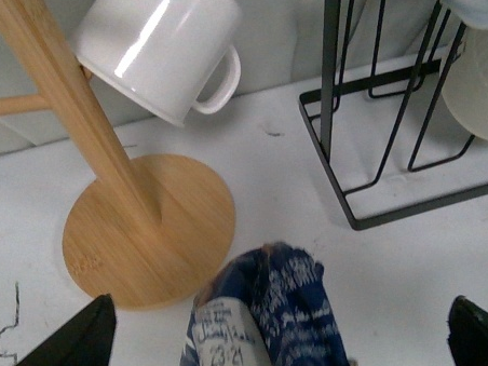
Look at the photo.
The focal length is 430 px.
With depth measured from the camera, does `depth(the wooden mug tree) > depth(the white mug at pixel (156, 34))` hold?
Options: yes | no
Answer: yes
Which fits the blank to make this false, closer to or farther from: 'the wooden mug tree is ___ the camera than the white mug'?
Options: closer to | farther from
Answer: closer to
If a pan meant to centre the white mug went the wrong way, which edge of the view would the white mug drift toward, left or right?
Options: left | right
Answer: left
